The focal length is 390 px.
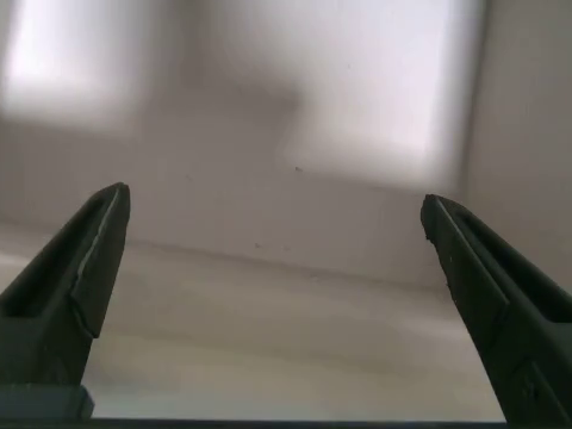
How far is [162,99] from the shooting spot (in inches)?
10.61

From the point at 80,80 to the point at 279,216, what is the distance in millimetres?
169

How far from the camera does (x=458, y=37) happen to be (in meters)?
0.297

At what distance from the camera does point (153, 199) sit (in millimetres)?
268

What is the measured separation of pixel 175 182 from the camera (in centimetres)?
27.1

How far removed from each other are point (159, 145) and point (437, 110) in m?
0.205

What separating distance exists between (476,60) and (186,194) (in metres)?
0.226

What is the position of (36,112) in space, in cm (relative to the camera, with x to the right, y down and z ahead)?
(-17.4, -7.1, 25.5)

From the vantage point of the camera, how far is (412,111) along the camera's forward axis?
0.293 m

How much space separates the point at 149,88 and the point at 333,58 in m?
0.133

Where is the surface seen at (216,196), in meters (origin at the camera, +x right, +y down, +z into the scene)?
(-0.050, -0.013, 0.274)

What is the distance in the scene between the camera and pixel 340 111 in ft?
0.940

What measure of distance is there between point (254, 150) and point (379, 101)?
0.322 ft

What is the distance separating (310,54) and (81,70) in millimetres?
162

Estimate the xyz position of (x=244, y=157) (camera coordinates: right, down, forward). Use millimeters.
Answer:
(-30, -40, 277)

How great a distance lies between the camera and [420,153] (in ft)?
0.970

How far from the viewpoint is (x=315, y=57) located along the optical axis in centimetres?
28.3

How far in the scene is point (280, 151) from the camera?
281mm
